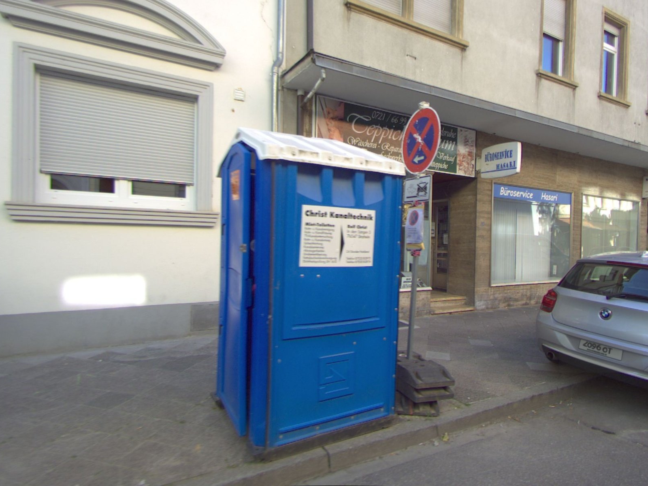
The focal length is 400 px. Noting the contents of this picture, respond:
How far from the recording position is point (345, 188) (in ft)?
9.43

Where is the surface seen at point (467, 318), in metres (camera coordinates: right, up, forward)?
(2.56, -1.29, 7.01)

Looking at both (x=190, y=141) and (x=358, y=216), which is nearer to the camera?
(x=358, y=216)

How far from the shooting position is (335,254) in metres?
2.79

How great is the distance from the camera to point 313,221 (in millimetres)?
2715

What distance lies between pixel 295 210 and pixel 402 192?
1577 millimetres

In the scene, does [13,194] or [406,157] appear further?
[13,194]

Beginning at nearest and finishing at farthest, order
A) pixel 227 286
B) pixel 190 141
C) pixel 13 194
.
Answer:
1. pixel 227 286
2. pixel 13 194
3. pixel 190 141

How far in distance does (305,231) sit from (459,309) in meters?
5.86

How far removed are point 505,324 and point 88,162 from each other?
6.55 metres

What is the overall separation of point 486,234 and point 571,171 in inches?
134

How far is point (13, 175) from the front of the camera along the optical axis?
4.53 metres

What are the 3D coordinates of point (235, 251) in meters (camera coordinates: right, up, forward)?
(-0.62, -0.06, 2.84)

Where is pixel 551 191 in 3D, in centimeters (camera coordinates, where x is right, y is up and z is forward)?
(534, 116, 921)

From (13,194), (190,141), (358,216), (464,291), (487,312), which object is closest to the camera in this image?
(358,216)

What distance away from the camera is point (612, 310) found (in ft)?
12.2

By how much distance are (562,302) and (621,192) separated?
8.88m

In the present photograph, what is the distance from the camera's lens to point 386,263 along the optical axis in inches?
122

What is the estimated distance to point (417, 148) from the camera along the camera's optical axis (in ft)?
12.0

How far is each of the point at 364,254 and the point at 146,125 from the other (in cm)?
383

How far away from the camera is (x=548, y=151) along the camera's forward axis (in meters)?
9.17

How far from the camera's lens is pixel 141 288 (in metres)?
5.15

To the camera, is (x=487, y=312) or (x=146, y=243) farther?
(x=487, y=312)
